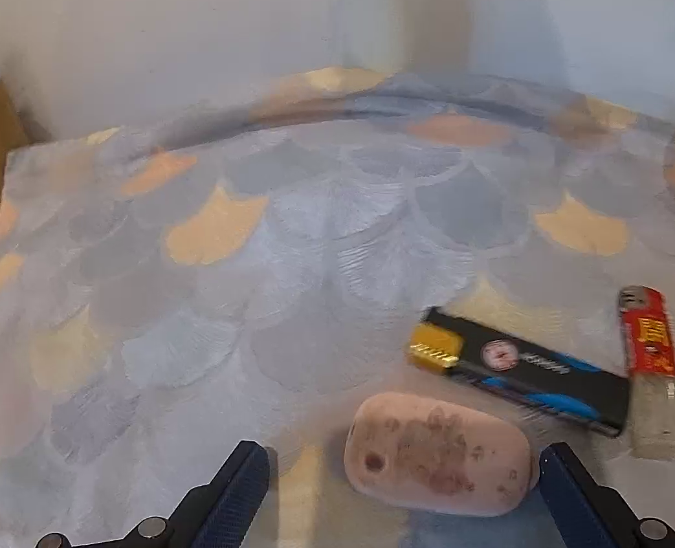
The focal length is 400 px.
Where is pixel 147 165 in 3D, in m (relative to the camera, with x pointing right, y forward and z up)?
(-0.131, 0.246, 0.078)

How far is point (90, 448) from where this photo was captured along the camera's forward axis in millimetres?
123

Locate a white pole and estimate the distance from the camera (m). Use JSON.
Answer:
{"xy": [373, 5], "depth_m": 0.259}

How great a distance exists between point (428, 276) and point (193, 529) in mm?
125

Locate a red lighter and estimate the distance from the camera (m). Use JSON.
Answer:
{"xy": [651, 354], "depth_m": 0.113}

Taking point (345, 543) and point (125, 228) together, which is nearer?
point (345, 543)

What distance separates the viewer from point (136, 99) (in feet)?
1.03

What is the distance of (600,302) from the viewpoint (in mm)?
143

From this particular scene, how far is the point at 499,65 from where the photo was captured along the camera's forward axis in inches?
11.13

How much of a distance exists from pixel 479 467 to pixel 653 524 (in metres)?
0.05

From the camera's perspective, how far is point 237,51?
0.948 ft

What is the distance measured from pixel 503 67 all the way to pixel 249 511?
0.35 metres

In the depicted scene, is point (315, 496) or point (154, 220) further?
point (154, 220)

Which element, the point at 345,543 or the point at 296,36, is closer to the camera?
the point at 345,543

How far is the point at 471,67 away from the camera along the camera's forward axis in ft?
0.94

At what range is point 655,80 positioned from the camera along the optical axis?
0.25 m

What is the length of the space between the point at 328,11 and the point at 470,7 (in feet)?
0.36

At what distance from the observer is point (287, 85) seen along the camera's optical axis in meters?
0.22

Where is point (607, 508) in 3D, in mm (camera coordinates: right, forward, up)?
(59, 62, -51)
